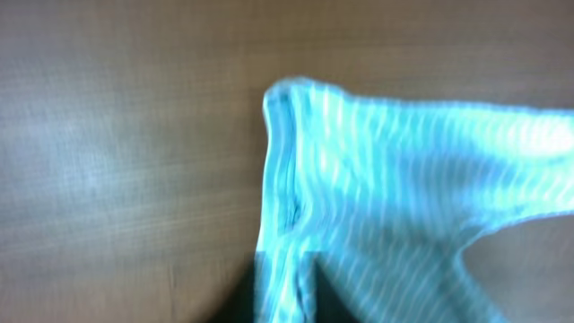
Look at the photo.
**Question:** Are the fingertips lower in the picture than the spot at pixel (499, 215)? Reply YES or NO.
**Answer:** YES

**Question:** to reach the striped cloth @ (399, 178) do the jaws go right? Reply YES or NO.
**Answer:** YES

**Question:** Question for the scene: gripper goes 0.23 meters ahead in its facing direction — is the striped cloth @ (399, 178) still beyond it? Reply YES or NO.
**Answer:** NO

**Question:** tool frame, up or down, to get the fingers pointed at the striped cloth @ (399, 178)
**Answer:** down

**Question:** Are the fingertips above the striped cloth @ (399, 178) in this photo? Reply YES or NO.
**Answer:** NO

